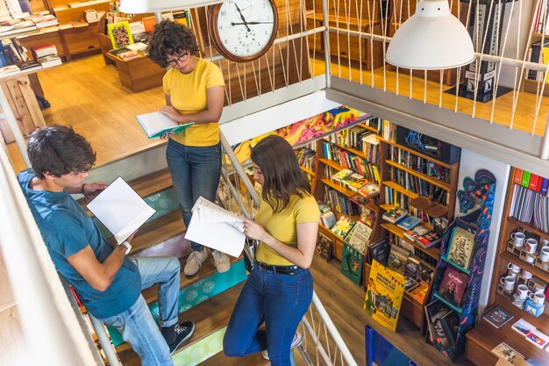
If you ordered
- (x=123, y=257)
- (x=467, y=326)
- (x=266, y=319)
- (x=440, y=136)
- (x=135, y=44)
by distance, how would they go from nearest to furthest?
(x=123, y=257), (x=266, y=319), (x=440, y=136), (x=467, y=326), (x=135, y=44)

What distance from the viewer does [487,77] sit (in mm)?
3438

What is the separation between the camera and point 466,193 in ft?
13.9

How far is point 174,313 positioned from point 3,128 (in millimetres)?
2646

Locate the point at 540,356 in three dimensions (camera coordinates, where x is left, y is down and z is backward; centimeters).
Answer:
(-232, 151, -391)

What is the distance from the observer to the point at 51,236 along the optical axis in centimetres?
157

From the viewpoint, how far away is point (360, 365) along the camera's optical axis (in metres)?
4.55

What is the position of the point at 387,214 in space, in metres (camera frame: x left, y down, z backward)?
(-1.32, 0.37, -5.23)

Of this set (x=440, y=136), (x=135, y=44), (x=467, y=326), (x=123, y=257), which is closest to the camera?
(x=123, y=257)

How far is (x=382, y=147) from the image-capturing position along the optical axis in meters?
5.09

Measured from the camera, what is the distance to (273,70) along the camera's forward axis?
3.93 meters

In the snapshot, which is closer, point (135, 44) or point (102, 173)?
point (102, 173)

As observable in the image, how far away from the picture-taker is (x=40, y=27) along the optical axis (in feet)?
11.4

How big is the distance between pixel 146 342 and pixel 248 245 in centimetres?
92

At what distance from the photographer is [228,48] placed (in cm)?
340

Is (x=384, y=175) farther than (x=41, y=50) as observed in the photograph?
Yes

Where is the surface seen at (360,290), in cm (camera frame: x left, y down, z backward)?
(-107, 134, -562)

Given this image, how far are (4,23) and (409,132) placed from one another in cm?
376

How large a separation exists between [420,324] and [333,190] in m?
2.08

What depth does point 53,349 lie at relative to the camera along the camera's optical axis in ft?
0.94

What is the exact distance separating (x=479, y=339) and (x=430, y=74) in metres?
2.56

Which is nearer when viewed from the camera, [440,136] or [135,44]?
[440,136]

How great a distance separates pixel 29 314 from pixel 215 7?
317 cm
